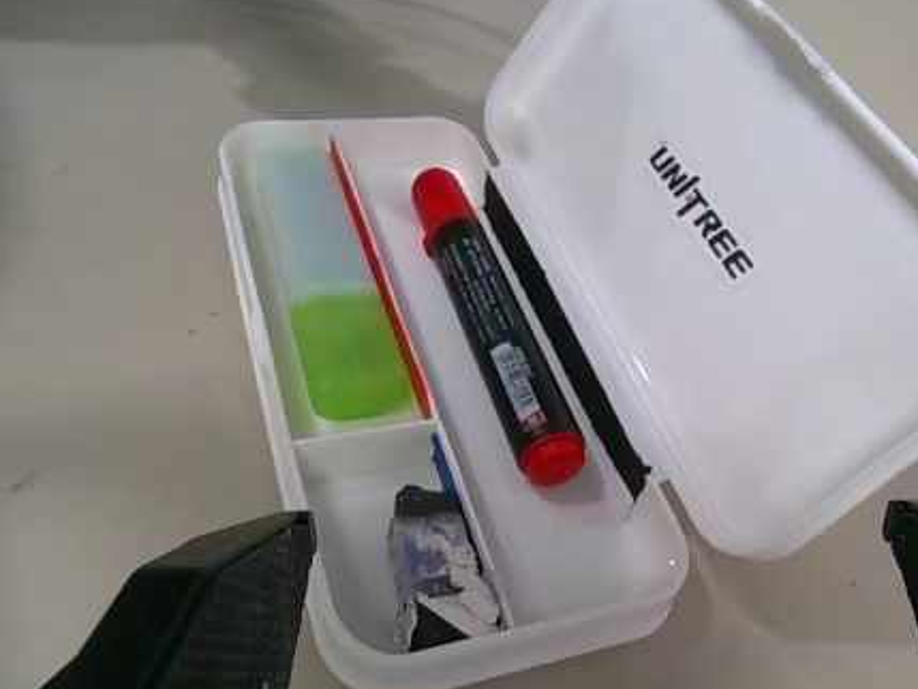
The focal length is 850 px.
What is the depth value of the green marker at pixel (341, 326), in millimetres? approximately 221mm
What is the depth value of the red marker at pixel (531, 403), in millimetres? approximately 211mm
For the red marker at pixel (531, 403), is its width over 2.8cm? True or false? false
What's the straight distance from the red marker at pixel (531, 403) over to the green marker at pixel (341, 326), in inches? approximately 2.2in
